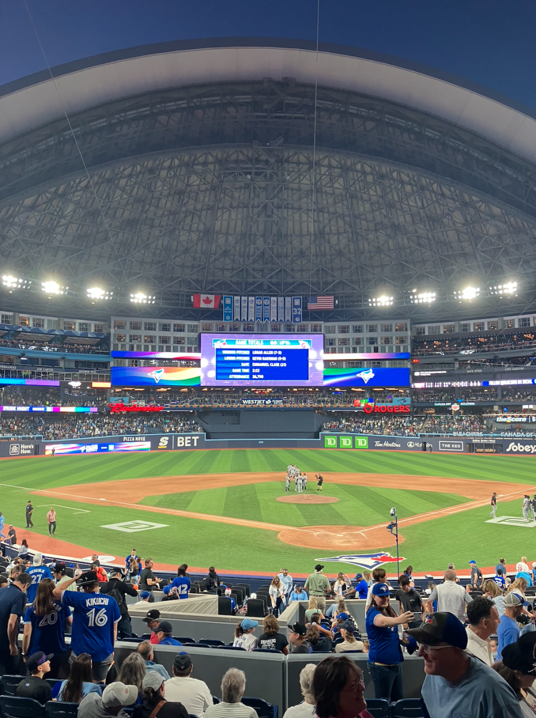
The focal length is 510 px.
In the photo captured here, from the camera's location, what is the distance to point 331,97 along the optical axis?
1917 inches

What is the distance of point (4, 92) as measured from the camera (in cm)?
4100

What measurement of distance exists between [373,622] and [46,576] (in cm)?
751

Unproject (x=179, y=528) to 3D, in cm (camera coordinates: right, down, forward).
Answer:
(-490, 939, 2806)

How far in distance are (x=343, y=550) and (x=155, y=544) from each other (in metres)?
9.14

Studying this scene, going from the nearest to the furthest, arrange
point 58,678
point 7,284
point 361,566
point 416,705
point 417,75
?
point 416,705
point 58,678
point 361,566
point 417,75
point 7,284

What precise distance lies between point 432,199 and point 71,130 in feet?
154

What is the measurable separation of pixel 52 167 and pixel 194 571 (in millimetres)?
41028

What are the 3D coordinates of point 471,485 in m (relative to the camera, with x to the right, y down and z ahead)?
(16.45, 10.22, 40.81)

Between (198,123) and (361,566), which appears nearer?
(361,566)

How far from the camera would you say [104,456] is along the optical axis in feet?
206

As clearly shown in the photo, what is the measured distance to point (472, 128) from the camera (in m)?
46.2

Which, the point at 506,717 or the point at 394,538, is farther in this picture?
the point at 394,538

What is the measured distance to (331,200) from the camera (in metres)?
79.3

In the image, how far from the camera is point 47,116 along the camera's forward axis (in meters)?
43.9

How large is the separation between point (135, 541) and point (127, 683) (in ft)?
70.6

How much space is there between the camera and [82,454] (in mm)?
63906

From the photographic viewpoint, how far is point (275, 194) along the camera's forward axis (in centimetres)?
7644

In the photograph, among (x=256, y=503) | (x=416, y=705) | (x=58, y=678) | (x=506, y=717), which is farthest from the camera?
(x=256, y=503)

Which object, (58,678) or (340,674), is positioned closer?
(340,674)

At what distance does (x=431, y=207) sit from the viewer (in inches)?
2953

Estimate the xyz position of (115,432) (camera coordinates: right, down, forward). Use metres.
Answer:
(-22.82, 10.99, 75.75)

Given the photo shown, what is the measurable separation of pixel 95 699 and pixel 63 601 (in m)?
2.97
